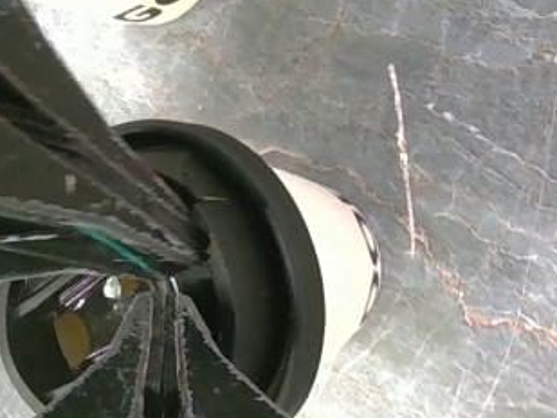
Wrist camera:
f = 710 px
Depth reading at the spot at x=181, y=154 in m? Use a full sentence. The spot at x=181, y=154 has a depth from the camera of 0.159 metres.
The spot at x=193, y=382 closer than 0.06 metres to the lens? No
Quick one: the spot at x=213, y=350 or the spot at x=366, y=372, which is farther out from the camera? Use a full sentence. When the spot at x=366, y=372 and the spot at x=213, y=350 are compared by camera distance, the farther is the spot at x=366, y=372.
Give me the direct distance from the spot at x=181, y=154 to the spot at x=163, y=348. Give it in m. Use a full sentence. The actual distance between the spot at x=181, y=154 and the spot at x=163, y=348 is close to 0.060 metres.
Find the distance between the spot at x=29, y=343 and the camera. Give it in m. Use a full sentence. From the lens, the spot at x=29, y=343 is about 0.173 metres away.
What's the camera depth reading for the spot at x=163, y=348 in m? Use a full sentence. The distance from the camera to the spot at x=163, y=348 comes out to 0.110 metres.
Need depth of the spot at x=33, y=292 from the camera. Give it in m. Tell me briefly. The scene depth at the spot at x=33, y=292 is 0.173 metres.
